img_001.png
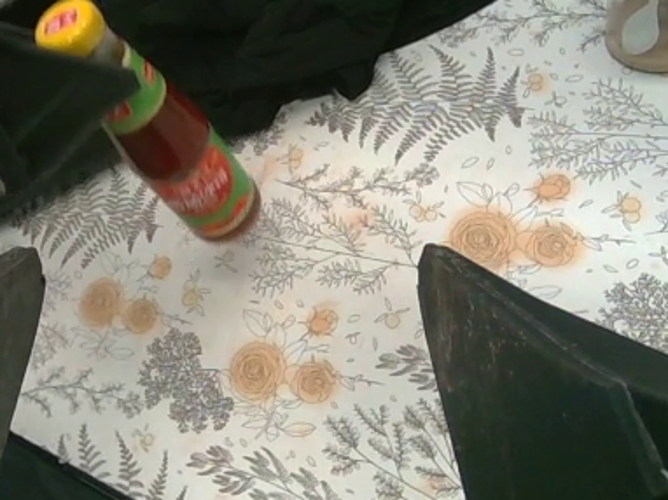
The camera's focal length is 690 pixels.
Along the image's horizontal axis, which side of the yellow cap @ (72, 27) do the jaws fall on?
right
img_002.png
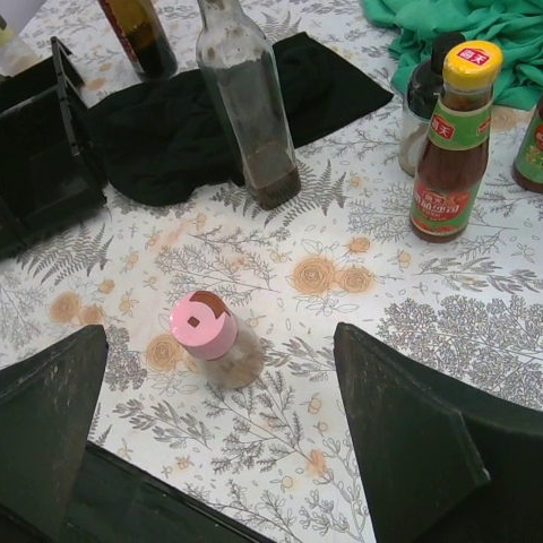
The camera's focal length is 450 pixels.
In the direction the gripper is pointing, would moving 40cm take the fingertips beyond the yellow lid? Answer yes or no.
yes
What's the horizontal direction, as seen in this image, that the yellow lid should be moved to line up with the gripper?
left
